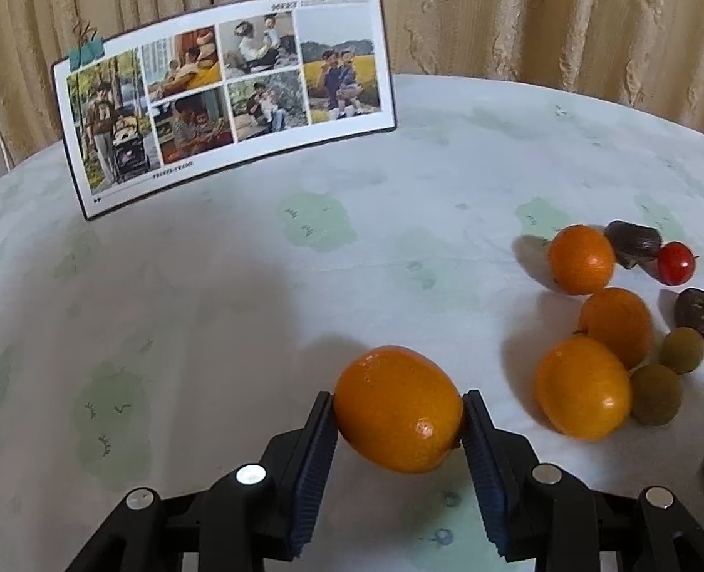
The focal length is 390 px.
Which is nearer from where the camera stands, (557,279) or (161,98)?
(557,279)

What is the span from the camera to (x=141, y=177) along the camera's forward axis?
0.910ft

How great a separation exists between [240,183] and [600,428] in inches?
11.09

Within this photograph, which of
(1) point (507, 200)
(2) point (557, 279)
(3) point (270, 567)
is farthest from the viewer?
(1) point (507, 200)

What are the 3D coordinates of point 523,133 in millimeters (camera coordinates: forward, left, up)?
(337, -168, 157)

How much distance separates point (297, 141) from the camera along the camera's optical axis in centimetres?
31.6

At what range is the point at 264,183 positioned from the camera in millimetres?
281

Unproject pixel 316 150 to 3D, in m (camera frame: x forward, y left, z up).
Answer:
(0.315, 0.032, 0.115)

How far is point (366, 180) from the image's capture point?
10.82 inches

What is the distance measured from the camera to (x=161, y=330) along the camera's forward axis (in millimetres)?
185

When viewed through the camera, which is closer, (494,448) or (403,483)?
(494,448)

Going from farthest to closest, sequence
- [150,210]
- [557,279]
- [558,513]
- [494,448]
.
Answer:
[150,210] > [557,279] > [494,448] > [558,513]

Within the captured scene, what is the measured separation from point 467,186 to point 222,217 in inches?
6.94

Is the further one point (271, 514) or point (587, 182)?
point (587, 182)

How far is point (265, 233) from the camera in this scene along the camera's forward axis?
0.236m

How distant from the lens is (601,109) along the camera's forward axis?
0.389m

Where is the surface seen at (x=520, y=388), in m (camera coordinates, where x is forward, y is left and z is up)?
(0.150, -0.072, -0.044)

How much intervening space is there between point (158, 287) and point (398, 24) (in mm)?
585

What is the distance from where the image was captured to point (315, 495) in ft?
0.276

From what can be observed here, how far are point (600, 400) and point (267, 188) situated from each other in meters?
0.251

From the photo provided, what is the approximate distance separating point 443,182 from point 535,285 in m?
0.113

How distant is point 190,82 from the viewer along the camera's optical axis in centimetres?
26.1

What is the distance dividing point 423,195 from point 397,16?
0.473 meters
